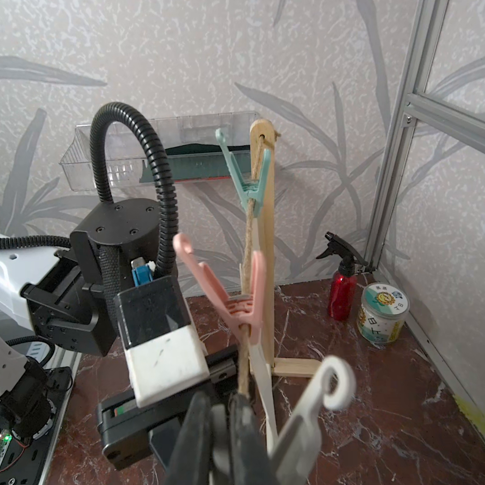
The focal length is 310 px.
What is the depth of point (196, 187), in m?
0.685
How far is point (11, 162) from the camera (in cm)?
62.5
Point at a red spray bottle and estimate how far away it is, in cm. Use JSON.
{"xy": [343, 283], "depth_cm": 62.6}
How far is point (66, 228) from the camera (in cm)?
71.9
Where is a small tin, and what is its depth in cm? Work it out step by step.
Location: (382, 312)
Edge pixels: (375, 343), (389, 285)
Size in the image = sqrt((389 - 375)**2 + (343 - 285)**2) = 60 px
True size ~ 11.3 cm
Distance = focal length * true size / size in the image = 310 * 11.3 / 60 = 58.4 cm
